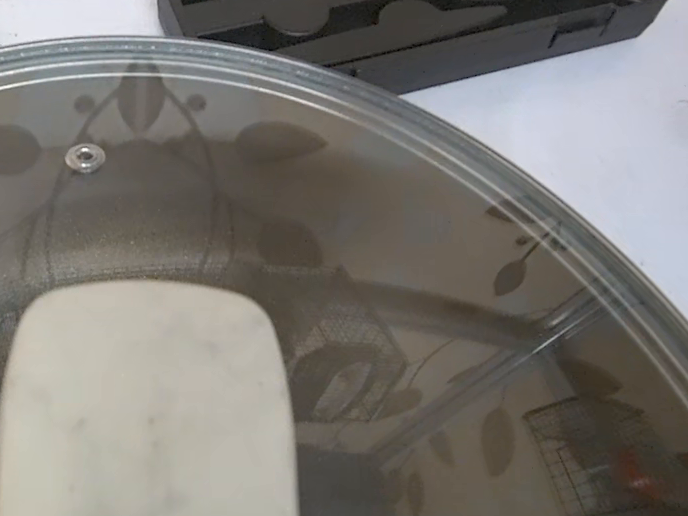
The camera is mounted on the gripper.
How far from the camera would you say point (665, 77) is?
Estimated at 41.4 cm.
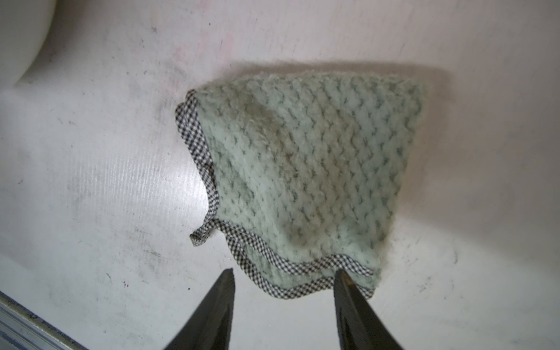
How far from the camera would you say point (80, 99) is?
Estimated at 15.5 cm.
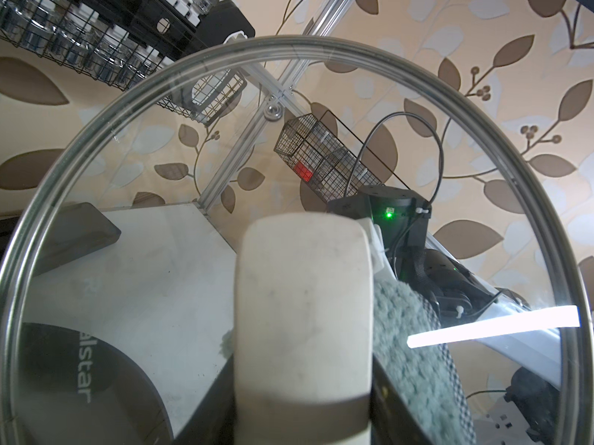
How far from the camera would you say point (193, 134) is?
Estimated at 61.9 cm.
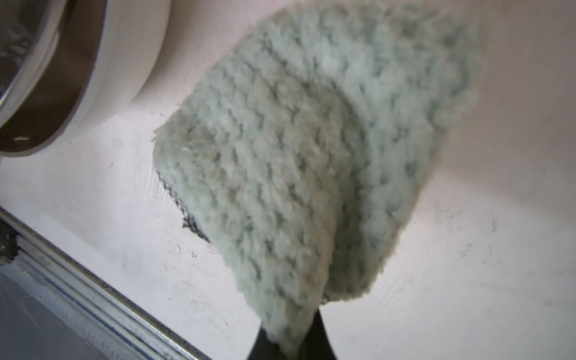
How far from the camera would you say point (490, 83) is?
Estimated at 13.0 cm.
